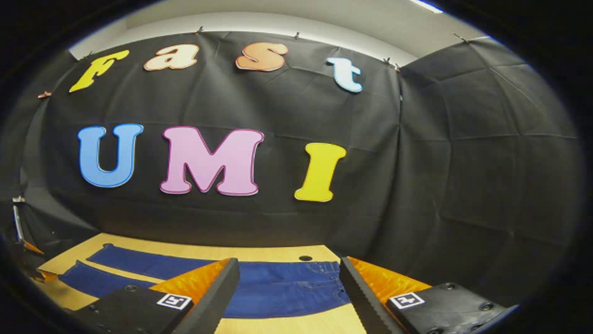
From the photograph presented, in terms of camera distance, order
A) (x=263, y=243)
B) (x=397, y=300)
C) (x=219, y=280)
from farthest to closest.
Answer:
(x=263, y=243) → (x=219, y=280) → (x=397, y=300)

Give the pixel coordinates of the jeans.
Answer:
(269, 290)

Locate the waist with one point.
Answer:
(324,271)

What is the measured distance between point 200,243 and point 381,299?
0.78m

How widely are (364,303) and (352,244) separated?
86.2 cm

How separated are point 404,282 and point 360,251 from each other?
89.4cm

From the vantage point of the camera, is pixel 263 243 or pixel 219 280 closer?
pixel 219 280

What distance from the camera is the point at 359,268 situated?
11.1cm

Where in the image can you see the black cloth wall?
(387, 174)

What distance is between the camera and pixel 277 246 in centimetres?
74.7

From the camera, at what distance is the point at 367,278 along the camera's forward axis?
94 mm

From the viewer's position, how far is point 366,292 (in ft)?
0.25

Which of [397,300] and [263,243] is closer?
[397,300]

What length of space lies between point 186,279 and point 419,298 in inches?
5.43

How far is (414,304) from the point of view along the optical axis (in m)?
0.05

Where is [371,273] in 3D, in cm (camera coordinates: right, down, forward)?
(5.2, 7.8, 10.0)

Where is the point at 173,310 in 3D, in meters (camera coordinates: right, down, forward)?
(-0.054, 0.067, 0.042)

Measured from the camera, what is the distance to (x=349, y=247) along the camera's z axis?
0.83 meters

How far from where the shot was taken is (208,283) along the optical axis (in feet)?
0.28

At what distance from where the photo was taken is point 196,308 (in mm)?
53
